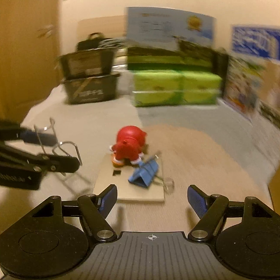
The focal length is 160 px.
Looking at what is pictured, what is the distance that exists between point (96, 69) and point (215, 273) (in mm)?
511

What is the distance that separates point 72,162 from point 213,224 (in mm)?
146

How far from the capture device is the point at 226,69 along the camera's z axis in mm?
457

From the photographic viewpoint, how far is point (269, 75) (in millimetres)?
208

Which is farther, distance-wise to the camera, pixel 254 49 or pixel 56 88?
pixel 56 88

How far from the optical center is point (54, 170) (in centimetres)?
14.0

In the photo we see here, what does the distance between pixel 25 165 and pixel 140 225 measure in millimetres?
127

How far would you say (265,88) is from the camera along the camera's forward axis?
0.227m

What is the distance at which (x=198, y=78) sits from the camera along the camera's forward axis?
1.340 feet

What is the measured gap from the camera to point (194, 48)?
0.412 m

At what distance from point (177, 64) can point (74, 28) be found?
1.397 metres

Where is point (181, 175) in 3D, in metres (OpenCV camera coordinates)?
(0.058, 0.049, 0.218)

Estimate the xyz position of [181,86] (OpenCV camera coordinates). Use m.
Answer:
(0.112, -0.148, 0.415)

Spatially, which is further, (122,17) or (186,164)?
(122,17)

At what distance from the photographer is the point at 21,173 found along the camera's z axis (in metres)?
0.094

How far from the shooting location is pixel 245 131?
322 millimetres

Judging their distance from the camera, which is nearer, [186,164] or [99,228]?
[99,228]
